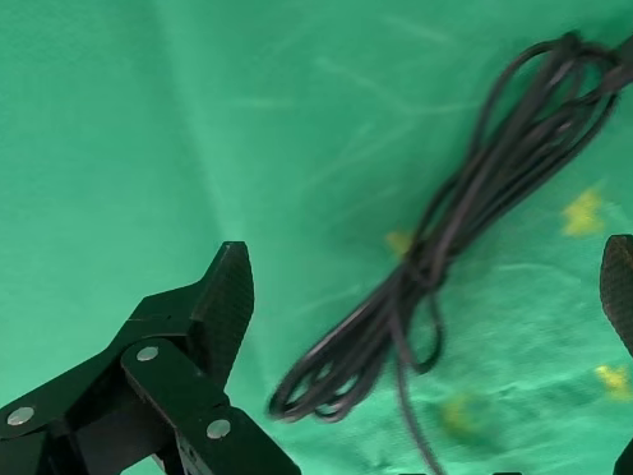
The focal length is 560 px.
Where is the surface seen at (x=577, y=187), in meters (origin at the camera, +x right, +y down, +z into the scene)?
(0.081, -0.016, 0.164)

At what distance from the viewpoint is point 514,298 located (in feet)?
0.56

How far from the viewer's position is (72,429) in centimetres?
9.5

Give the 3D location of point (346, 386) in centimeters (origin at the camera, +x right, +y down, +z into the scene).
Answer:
(1.0, 4.6, 17.4)

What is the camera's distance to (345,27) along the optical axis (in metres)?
0.16

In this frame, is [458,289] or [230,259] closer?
[230,259]

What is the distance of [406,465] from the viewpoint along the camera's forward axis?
18.4 cm

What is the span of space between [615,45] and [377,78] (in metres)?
0.07

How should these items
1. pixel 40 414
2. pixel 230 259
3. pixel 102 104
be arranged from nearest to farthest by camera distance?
pixel 40 414 → pixel 230 259 → pixel 102 104

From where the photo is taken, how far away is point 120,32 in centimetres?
16.7

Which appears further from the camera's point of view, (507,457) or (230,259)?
(507,457)

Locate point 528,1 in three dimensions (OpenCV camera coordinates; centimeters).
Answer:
(6.3, -7.0, 15.6)

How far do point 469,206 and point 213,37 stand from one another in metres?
0.09

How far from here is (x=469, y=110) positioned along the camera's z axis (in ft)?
0.53

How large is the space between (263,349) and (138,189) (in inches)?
2.44

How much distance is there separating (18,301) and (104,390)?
0.321 feet

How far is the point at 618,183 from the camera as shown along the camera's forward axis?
6.42 inches

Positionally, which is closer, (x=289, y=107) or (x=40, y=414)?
(x=40, y=414)

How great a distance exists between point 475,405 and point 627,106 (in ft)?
0.35

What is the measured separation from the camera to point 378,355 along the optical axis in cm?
17.1

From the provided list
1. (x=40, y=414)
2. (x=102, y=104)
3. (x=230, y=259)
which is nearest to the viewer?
(x=40, y=414)

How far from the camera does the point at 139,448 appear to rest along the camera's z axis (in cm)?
10.7

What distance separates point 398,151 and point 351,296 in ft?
0.16
